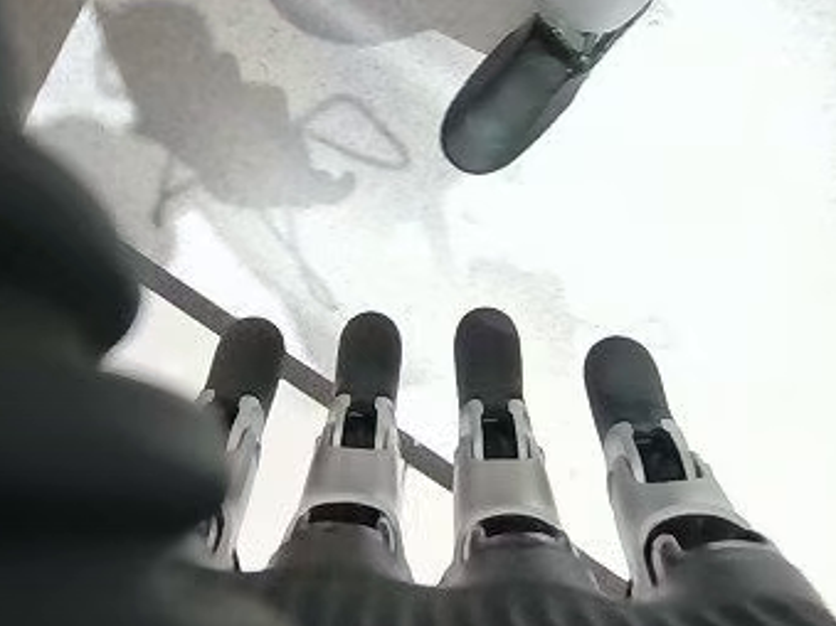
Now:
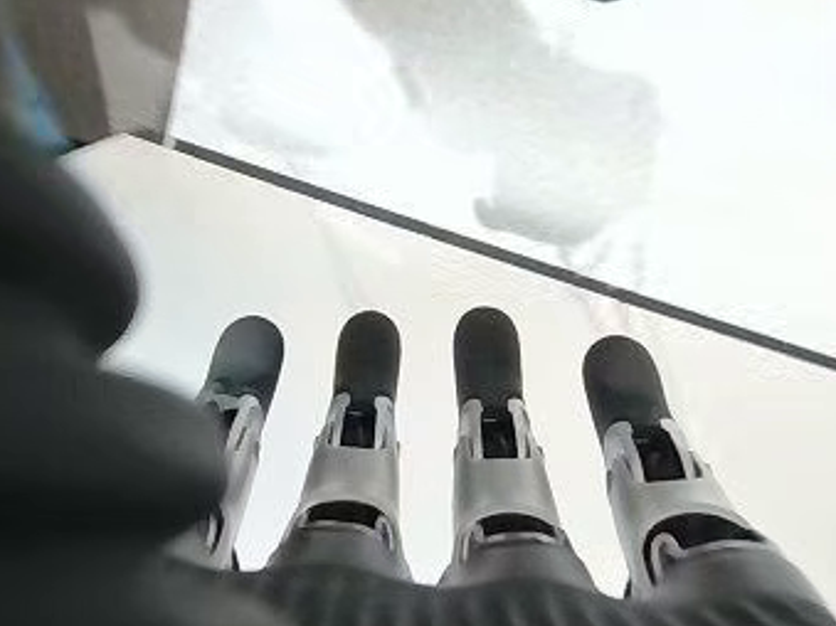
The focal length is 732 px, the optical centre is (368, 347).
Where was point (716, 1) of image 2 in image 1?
[562, 204]
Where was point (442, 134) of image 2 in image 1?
[285, 244]
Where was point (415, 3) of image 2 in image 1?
[290, 113]
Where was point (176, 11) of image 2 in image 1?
[53, 40]
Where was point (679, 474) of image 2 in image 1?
on the gripper
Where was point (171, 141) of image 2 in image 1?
hidden
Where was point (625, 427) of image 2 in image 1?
on the gripper
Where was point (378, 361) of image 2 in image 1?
on the gripper
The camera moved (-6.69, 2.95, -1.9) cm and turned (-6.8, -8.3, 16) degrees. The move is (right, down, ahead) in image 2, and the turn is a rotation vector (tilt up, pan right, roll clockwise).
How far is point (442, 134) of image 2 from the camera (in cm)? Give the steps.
Same point in image 1: (285, 244)
Lens distortion: small
With the camera's turn undone = (285, 244) rotated by (6.8, 8.3, -16) degrees = (352, 169)
Shift in x = 352 - 442 = -90 px
Pixels from centre = 352 - 368 = -16 px
Depth = (focal length × move right - pixels from centre × move ahead) / shift = (732 × (-6.69) - (-16) × (-1.9)) / (-90) = (-4897.08 - 30.4) / (-90) = -4927.48 / (-90) = 54.7 cm
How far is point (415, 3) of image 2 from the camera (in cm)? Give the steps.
Same point in image 1: (290, 113)
Lens distortion: small
With the camera's turn undone = (290, 113) rotated by (6.8, 8.3, -16) degrees = (318, 35)
Shift in x = 318 - 415 = -97 px
Pixels from centre = 318 - 368 = -50 px
Depth = (focal length × move right - pixels from centre × move ahead) / shift = (732 × (-6.69) - (-50) × (-1.9)) / (-97) = (-4897.08 - 95) / (-97) = -4992.08 / (-97) = 51.5 cm
